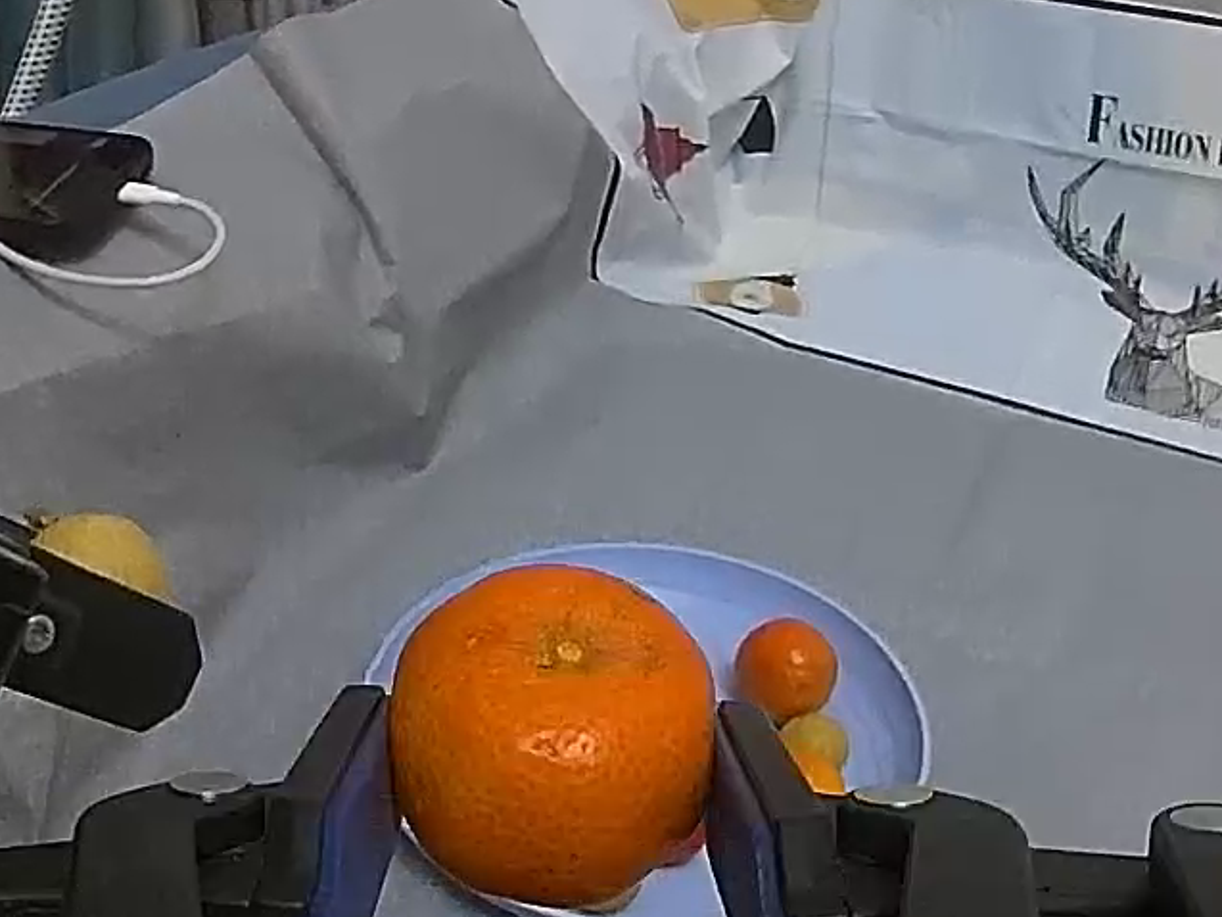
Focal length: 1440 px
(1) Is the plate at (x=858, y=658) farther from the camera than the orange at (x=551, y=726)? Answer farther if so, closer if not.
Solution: farther
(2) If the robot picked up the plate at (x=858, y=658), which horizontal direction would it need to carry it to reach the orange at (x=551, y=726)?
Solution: left
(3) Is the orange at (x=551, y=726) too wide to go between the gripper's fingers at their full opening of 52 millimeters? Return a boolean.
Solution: false
